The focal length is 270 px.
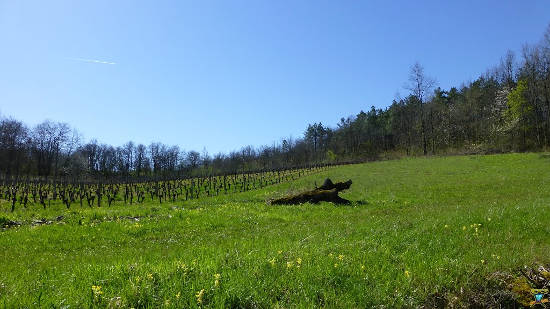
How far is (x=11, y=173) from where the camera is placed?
216ft

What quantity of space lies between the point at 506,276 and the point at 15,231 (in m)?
12.4

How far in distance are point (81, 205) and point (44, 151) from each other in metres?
74.8

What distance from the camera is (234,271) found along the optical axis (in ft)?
12.1

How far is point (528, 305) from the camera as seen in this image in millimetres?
3209

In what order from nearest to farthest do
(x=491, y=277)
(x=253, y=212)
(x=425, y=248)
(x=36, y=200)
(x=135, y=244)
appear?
(x=491, y=277) < (x=425, y=248) < (x=135, y=244) < (x=253, y=212) < (x=36, y=200)

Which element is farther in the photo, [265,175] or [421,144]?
[421,144]

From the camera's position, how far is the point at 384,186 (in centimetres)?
2117

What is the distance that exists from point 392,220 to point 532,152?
43.8m

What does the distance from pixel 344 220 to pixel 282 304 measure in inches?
271

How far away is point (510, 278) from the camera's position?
3.68 meters

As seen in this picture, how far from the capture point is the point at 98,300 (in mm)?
2896

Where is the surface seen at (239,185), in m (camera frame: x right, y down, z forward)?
(-5.03, 4.35, 38.56)

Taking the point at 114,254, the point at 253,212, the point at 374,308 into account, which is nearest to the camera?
the point at 374,308

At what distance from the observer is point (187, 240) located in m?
7.64

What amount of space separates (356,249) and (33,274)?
18.0 feet

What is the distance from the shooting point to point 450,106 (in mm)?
64812

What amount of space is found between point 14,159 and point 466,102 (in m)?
109

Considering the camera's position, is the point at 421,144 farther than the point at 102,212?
Yes

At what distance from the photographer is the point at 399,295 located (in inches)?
129

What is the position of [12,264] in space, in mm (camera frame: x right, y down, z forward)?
(-5386, 2250, 5613)

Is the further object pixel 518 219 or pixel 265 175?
pixel 265 175

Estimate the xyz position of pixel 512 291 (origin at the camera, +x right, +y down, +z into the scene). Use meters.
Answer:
(2.99, 1.72, 3.45)
